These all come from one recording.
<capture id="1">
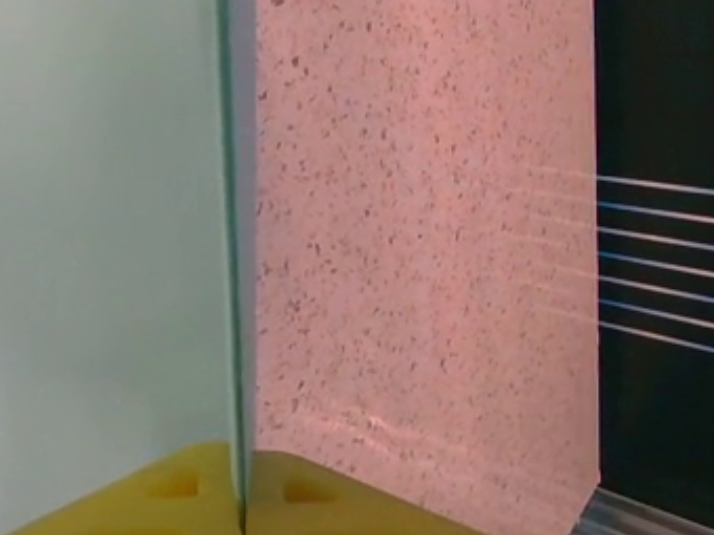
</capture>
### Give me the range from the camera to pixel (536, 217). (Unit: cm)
44.2 cm.

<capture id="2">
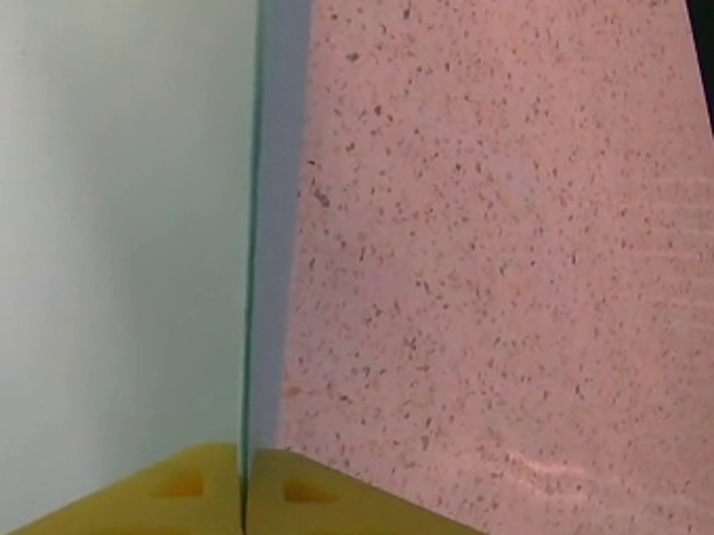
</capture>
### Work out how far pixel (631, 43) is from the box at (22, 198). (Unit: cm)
32.9 cm.

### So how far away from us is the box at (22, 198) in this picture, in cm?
15.3 cm.

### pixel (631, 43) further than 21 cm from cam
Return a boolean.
True

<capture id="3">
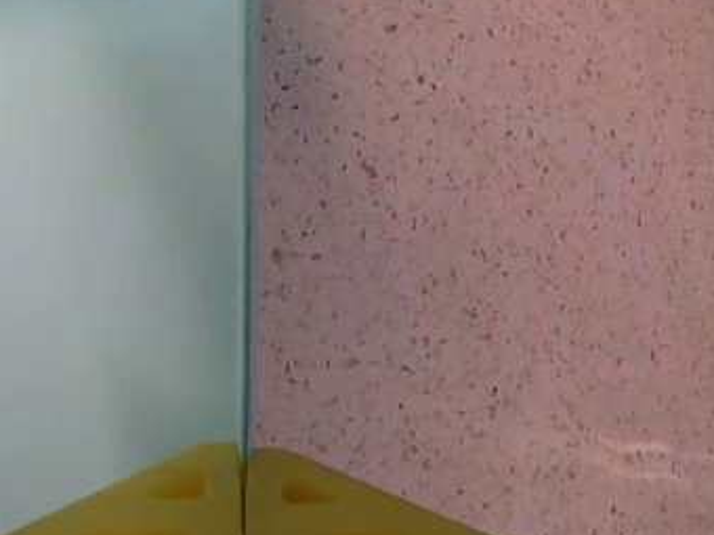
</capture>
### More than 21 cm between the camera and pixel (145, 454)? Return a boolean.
False

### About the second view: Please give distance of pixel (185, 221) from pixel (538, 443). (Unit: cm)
25.0 cm.

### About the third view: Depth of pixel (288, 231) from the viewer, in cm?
23.7 cm.

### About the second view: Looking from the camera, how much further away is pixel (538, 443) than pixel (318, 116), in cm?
11.2 cm.

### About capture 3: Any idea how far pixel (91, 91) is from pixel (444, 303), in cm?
15.9 cm.

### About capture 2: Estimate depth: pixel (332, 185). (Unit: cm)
25.9 cm.

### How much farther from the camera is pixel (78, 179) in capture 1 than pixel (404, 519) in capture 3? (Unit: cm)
6.6 cm.

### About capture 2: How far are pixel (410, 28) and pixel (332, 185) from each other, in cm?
6.6 cm.

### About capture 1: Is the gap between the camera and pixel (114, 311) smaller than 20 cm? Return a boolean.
True

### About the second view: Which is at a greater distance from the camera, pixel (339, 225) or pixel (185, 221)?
Pixel (339, 225).

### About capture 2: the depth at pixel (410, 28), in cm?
28.1 cm.

